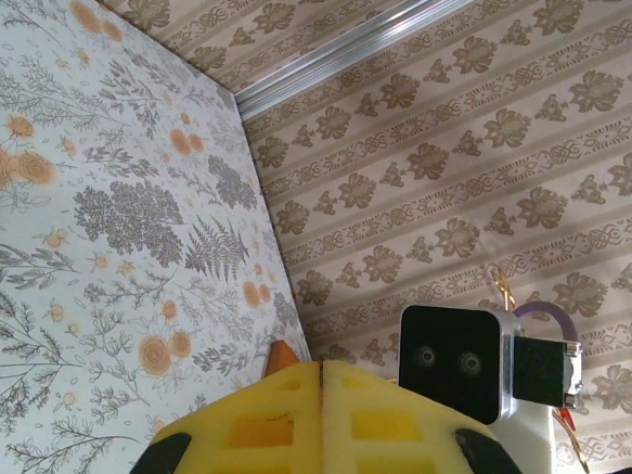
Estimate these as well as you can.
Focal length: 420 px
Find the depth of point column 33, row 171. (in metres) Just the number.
0.362
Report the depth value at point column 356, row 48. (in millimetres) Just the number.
770
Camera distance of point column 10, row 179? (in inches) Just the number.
13.4
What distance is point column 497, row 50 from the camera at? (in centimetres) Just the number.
69.6
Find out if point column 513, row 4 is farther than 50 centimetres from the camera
Yes.
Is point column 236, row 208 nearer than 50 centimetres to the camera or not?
No.
